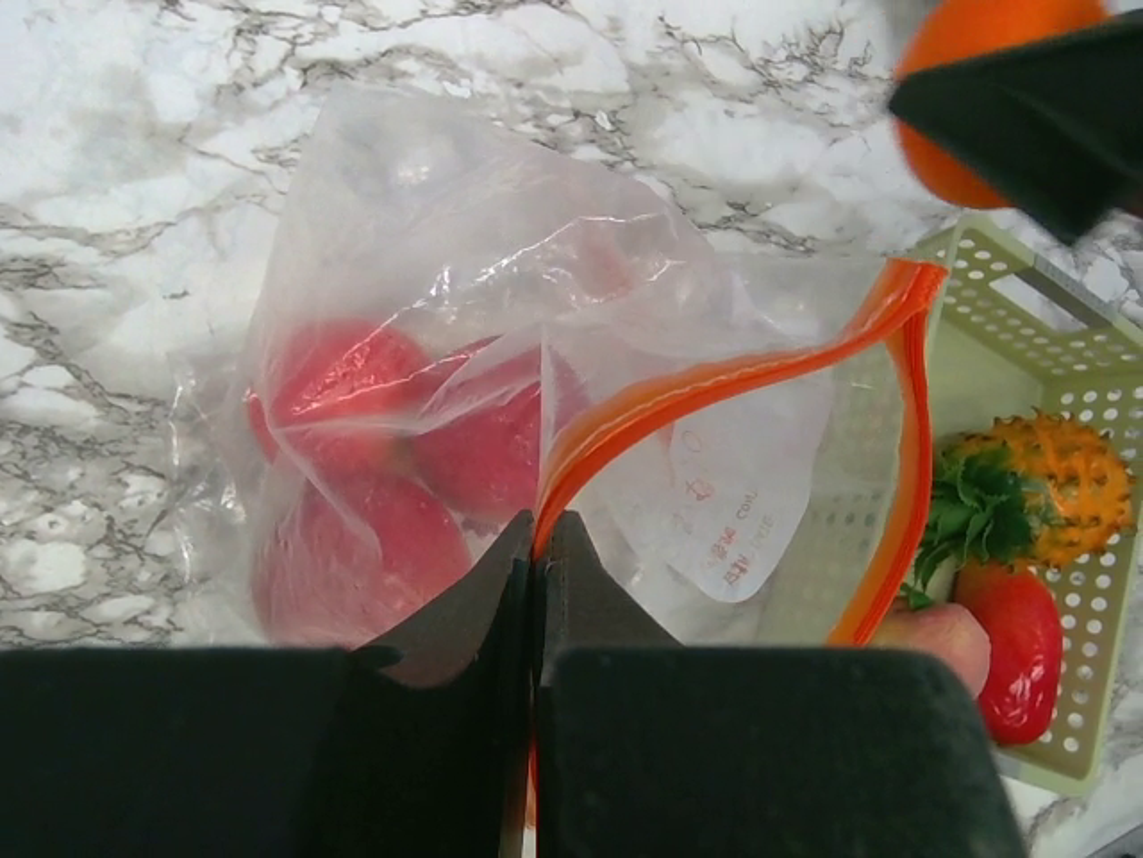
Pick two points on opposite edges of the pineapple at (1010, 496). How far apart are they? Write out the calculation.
Physical span ≈ 8.6 cm
Endpoints: (994, 423), (1025, 559)
Span in pixels = √((1025 - 994)² + (559 - 423)²) = 139 px
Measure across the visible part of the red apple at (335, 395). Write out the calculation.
Physical span ≈ 5.8 cm
Endpoints: (268, 367), (382, 415)
Span in pixels = √((382 - 268)² + (415 - 367)²) = 124 px
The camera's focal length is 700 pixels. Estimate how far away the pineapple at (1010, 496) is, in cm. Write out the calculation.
Distance from the camera = focal length · physical span / span in pixels = 700 · 8.6 / 139 = 43.3 cm
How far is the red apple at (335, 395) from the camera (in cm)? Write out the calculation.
Distance from the camera = focal length · physical span / span in pixels = 700 · 5.8 / 124 = 32.7 cm
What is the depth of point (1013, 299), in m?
0.491
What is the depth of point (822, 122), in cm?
47.2
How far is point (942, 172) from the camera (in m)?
0.236
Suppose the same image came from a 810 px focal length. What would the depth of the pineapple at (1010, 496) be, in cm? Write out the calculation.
Distance from the camera = focal length · physical span / span in pixels = 810 · 8.6 / 139 = 50.1 cm
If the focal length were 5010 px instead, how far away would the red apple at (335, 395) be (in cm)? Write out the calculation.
Distance from the camera = focal length · physical span / span in pixels = 5010 · 5.8 / 124 = 234.3 cm
